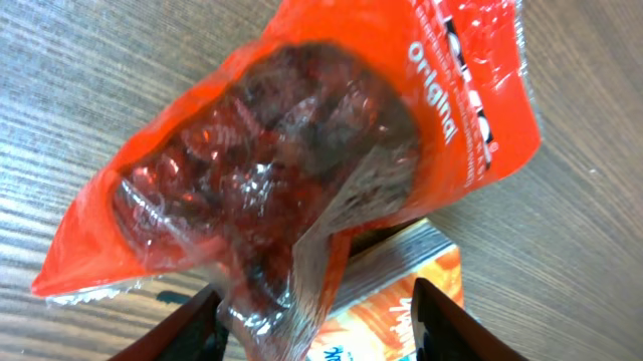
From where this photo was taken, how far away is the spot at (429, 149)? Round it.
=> 10 centimeters
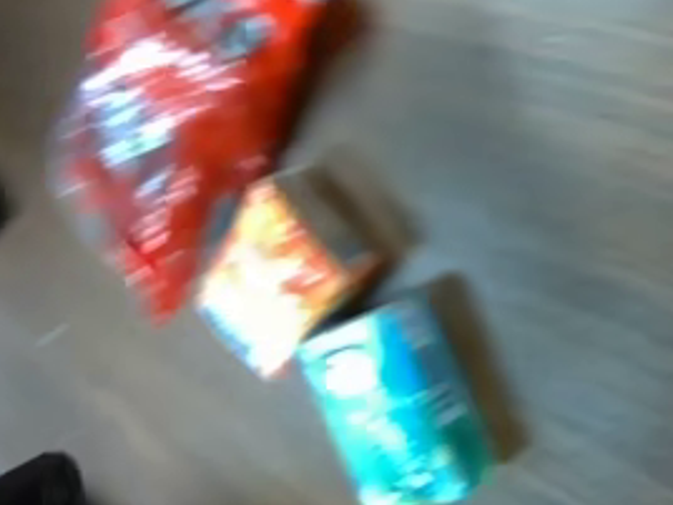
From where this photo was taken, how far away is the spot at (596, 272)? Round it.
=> 25 centimeters
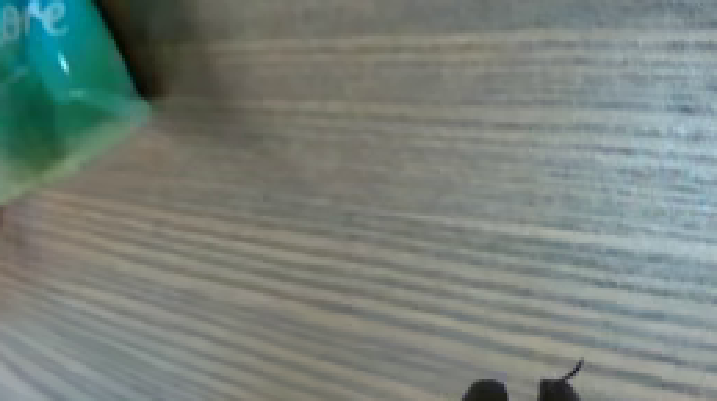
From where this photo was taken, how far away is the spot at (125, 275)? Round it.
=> 30 centimeters
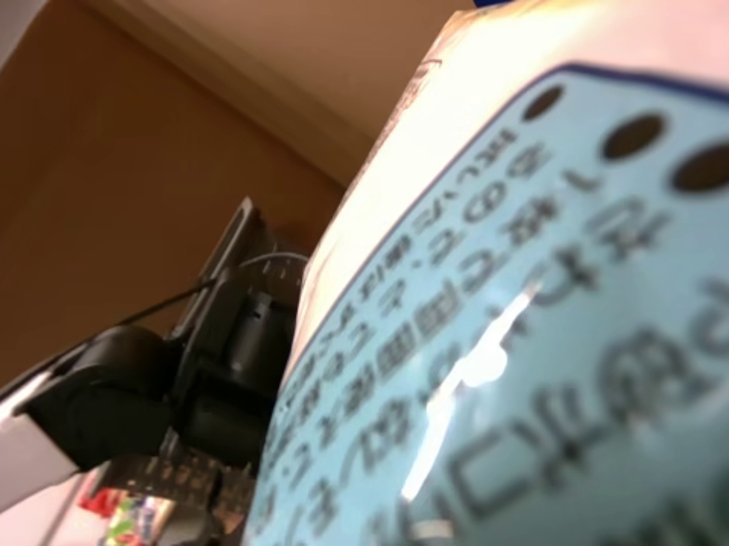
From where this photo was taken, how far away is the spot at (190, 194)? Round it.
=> 90 centimeters
